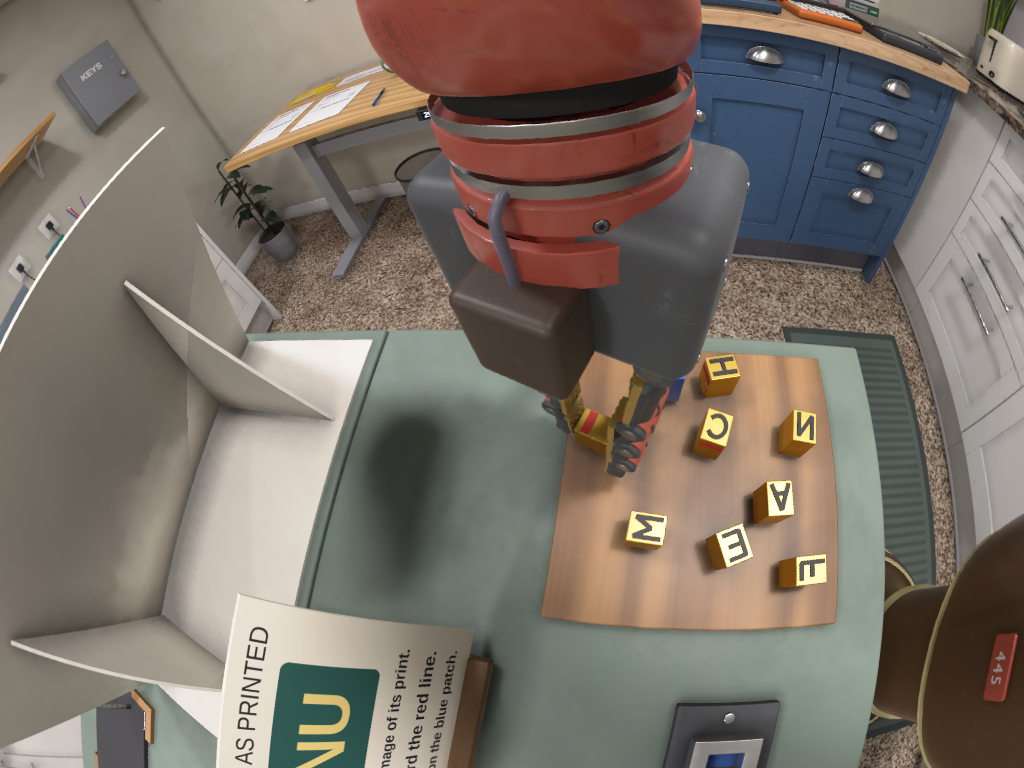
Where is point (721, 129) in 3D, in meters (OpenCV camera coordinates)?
(0.571, -0.693, 0.879)

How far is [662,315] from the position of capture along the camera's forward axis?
0.095m

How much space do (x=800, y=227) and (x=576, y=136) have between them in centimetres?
145.4

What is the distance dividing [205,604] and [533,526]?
326mm

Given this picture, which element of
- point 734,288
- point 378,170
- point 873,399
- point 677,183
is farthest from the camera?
point 378,170

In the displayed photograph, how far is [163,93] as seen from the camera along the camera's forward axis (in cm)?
118.6

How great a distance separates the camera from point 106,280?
0.166 meters

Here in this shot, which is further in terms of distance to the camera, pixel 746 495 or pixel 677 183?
pixel 746 495

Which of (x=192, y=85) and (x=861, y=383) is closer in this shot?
(x=861, y=383)

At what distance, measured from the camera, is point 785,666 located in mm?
181

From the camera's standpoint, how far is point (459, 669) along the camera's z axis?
213mm

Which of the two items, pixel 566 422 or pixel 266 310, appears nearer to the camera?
pixel 566 422

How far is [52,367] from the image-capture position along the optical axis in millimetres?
132

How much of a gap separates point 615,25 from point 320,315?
1836 mm

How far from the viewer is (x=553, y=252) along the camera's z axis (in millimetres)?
87

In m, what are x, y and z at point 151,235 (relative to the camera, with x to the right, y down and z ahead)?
(-0.252, -0.104, 0.198)

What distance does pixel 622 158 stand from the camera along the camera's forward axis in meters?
0.068

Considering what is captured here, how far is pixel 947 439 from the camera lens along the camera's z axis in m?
0.805

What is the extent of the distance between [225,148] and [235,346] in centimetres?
227.2

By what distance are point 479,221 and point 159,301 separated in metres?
0.294

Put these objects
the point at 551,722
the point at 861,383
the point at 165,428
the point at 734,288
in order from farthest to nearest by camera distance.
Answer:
1. the point at 734,288
2. the point at 165,428
3. the point at 861,383
4. the point at 551,722

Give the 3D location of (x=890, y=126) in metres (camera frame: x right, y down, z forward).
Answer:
(1.046, -0.712, 0.635)

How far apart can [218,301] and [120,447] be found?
17.3 centimetres
